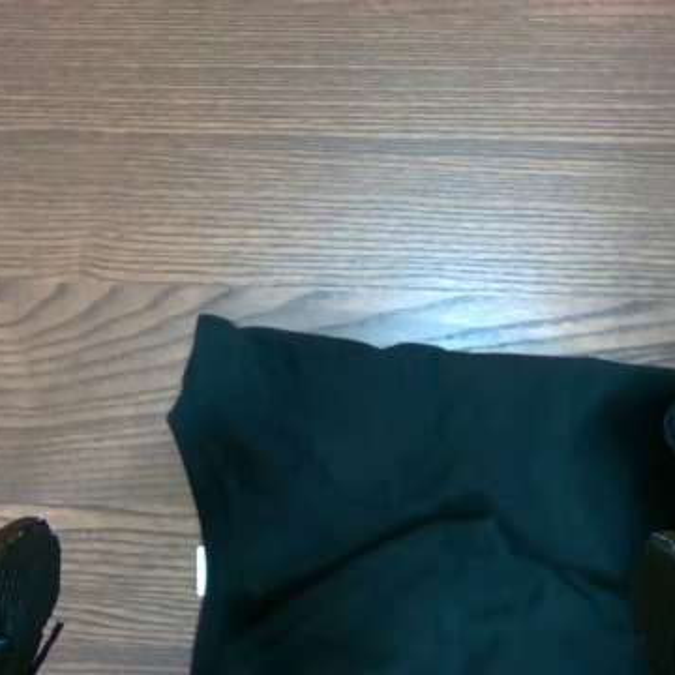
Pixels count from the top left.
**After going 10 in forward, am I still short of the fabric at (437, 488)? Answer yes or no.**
No.

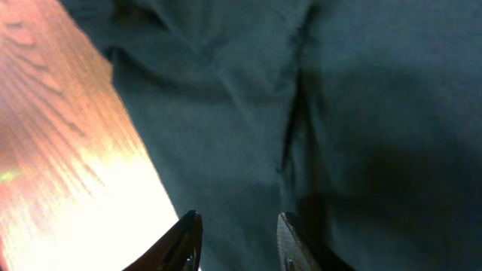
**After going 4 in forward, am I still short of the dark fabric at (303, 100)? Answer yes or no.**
No.

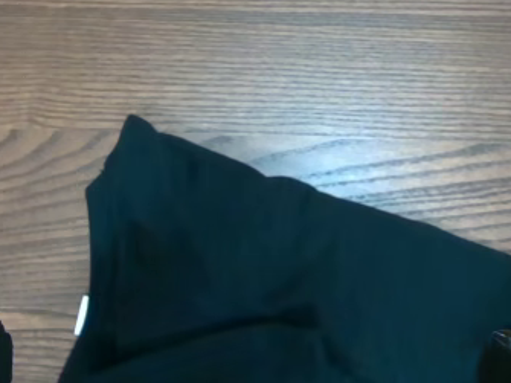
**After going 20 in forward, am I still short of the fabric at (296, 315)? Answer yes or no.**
No.

